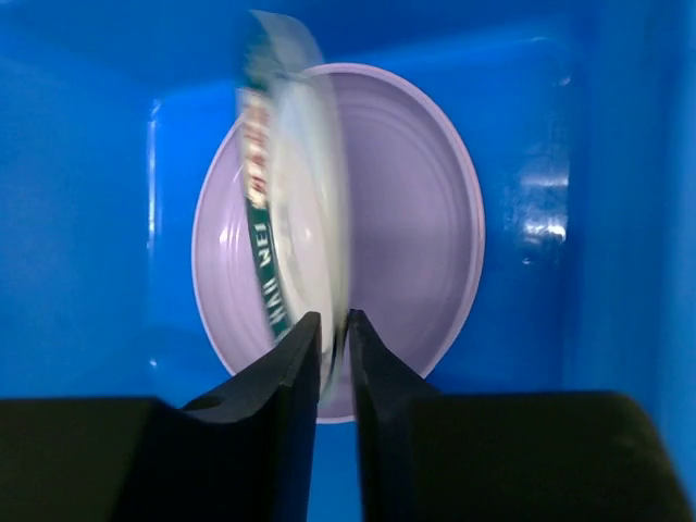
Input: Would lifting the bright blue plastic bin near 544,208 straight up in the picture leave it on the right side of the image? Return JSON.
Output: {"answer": "yes"}
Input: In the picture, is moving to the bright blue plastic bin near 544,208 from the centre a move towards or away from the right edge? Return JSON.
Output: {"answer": "towards"}
